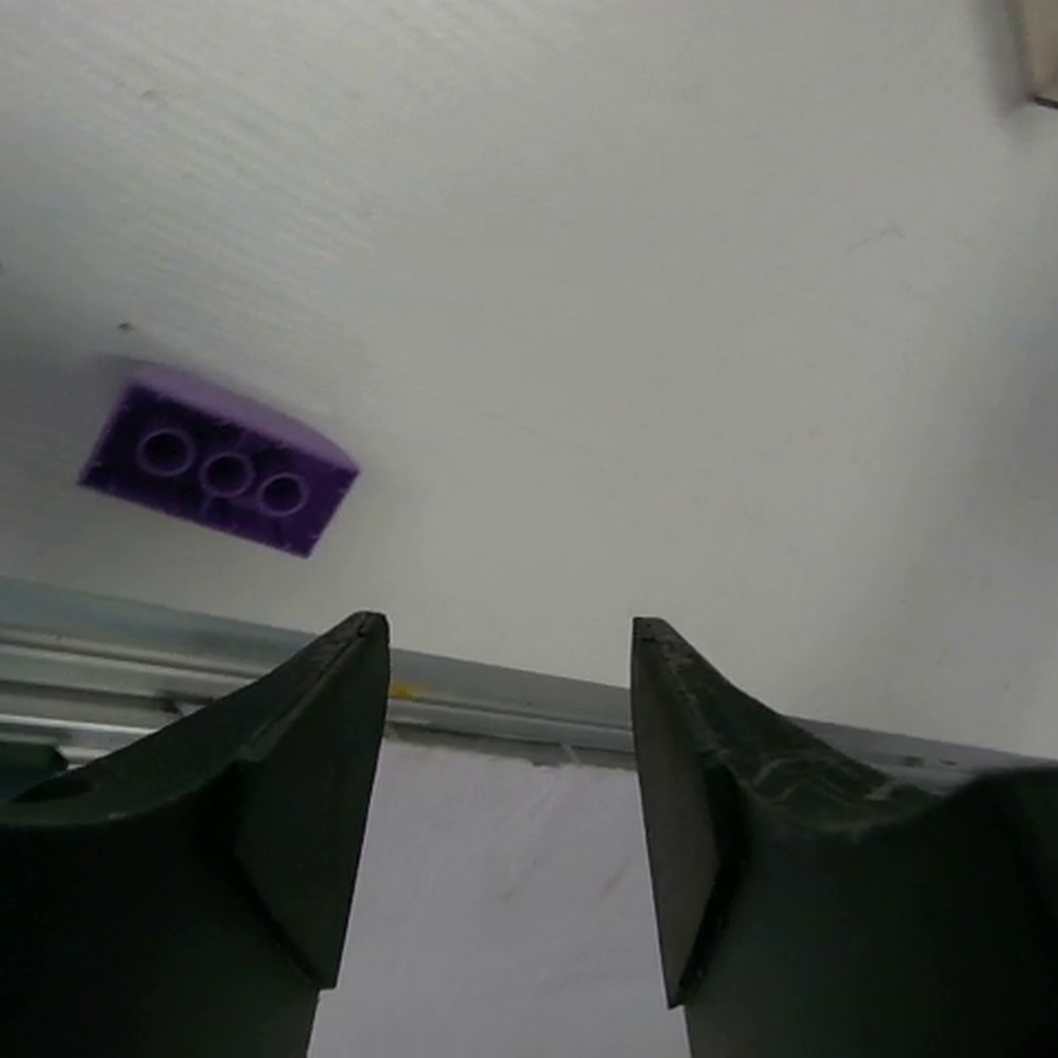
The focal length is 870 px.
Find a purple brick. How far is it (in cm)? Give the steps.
Location: (188, 450)
Endpoints: (108, 420), (338, 503)
Apparent size = sqrt((338 - 108)^2 + (503 - 420)^2) = 245 px
Actual size: about 6.2 cm
Distance from the camera = focal length * actual size / apparent size = 870 * 6.2 / 245 = 22.0 cm
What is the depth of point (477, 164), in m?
0.230
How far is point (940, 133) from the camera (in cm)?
28.9
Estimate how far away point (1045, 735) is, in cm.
61.9
